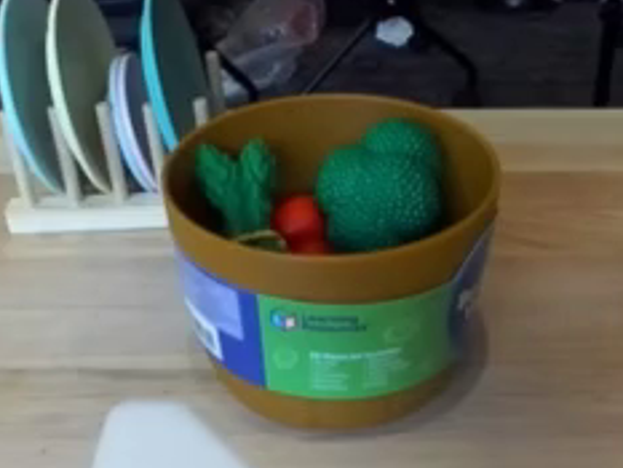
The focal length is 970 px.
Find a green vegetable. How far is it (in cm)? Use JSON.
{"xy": [383, 188], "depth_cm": 40.7}
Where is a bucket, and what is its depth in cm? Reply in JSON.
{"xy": [322, 338], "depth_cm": 37.2}
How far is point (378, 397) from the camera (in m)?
0.399
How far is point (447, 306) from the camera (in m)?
0.383
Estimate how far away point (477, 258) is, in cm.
38.5
